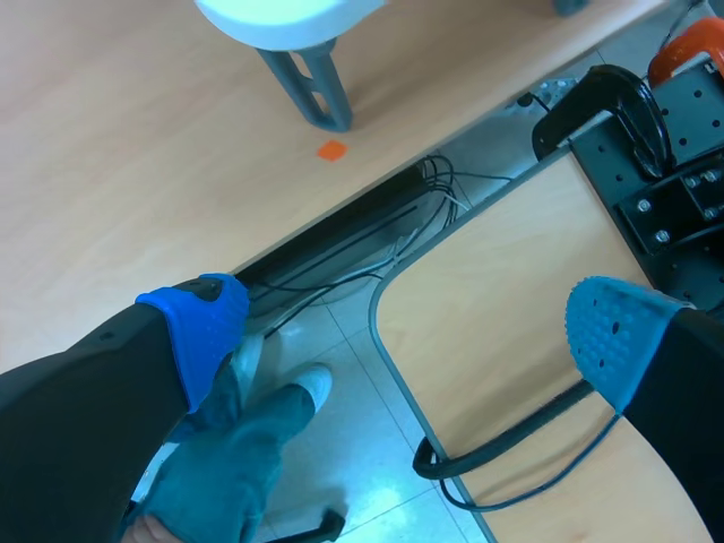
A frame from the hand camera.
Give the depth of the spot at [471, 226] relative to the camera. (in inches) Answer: around 16.1 inches
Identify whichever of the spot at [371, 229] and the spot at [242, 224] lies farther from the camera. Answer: the spot at [371, 229]
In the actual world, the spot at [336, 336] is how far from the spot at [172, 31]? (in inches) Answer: around 33.8 inches
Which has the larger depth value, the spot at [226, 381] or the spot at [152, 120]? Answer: the spot at [226, 381]
